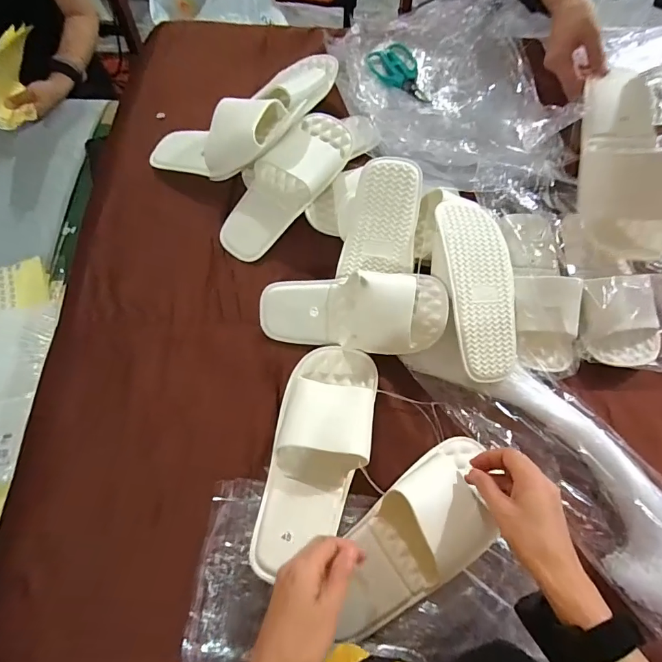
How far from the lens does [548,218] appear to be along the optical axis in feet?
1.92

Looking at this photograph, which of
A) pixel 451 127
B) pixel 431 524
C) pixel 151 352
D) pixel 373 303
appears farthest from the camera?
pixel 451 127

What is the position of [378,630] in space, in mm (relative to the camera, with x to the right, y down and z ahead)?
(50, 316, 433)

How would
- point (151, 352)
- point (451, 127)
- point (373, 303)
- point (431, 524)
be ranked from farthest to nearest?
point (451, 127), point (151, 352), point (373, 303), point (431, 524)

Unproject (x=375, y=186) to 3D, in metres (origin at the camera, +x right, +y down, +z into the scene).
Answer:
(0.058, -0.187, 0.529)

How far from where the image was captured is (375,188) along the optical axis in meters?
0.53

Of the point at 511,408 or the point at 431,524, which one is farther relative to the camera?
the point at 511,408

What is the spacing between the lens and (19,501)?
50.1cm

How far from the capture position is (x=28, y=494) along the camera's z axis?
493 mm

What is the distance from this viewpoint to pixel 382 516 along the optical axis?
45.0 cm

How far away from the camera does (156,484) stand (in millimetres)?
491

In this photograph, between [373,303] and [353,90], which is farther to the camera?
[353,90]

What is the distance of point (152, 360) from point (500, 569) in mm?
484

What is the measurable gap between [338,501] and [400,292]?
25.2 centimetres

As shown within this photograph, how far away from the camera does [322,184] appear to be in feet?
1.88

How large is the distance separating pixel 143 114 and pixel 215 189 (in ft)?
0.70

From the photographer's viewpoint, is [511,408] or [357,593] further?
[511,408]

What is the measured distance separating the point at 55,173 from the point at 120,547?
26.86 inches

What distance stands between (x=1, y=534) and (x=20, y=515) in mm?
55

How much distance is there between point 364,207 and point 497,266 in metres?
0.19

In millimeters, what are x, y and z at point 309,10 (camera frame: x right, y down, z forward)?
(-95, -1404, 1800)

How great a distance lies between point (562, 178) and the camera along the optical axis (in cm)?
61.8

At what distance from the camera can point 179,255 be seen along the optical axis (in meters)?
0.60
